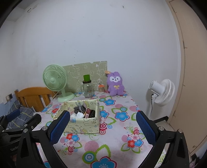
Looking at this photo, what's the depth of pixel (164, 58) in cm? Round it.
70 cm

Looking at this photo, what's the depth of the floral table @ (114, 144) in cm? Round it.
25 cm

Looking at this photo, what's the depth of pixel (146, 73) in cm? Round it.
76 cm

